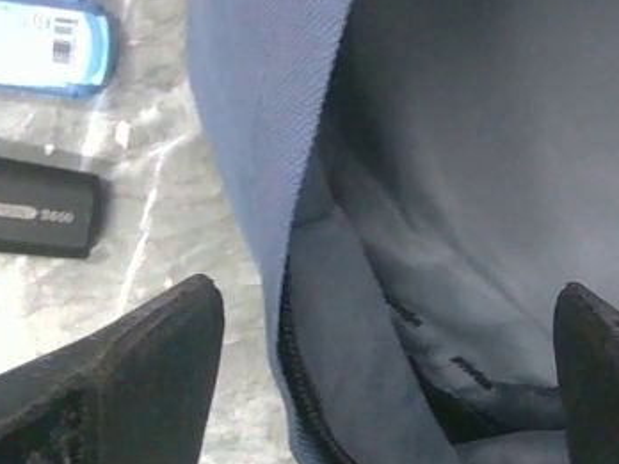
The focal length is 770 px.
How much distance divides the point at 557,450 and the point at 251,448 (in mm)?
94

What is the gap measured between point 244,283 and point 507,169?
0.09 m

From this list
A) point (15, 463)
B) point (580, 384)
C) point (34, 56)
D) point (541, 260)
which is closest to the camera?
point (15, 463)

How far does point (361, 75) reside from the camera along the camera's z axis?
21.6 cm

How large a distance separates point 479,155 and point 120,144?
0.337 feet

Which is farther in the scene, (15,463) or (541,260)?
(541,260)

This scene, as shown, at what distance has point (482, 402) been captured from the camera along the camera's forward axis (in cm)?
23.6

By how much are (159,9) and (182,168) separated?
45mm

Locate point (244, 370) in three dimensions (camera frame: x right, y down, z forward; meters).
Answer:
(-0.019, 0.042, 0.240)

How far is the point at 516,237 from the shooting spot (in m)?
0.23

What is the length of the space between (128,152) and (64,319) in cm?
5.1

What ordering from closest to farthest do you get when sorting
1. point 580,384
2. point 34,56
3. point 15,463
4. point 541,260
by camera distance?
point 15,463, point 580,384, point 34,56, point 541,260

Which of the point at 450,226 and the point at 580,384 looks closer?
the point at 580,384

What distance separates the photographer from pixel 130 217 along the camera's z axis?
0.23m

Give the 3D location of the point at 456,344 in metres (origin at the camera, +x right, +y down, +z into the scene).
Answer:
(0.045, 0.034, 0.232)

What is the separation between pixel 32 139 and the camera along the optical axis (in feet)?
0.73

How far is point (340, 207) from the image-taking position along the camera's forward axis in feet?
0.71

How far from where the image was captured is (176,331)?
126 millimetres

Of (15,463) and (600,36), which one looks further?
(600,36)

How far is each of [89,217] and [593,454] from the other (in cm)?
15.0

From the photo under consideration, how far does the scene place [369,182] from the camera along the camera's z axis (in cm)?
22.3

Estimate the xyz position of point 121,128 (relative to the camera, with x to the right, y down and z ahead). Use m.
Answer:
(-0.052, -0.029, 0.224)

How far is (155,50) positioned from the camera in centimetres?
22.2
